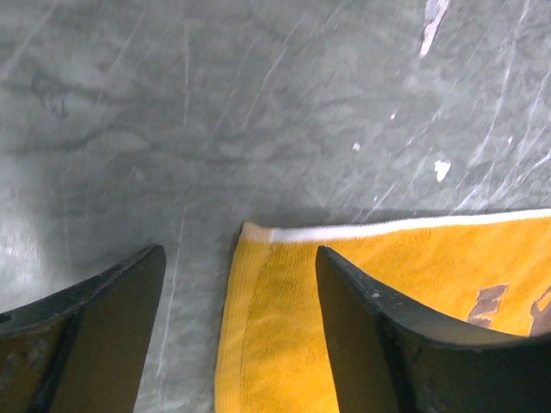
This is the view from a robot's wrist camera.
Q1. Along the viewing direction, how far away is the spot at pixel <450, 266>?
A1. 9.7 in.

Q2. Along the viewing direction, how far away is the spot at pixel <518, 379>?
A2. 1.7 in.

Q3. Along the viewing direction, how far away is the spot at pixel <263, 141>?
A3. 6.0 in.

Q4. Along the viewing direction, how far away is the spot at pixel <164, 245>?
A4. 5.9 in.

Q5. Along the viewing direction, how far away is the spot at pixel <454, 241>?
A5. 9.4 in.

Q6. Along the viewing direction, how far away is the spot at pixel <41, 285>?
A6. 5.2 in.

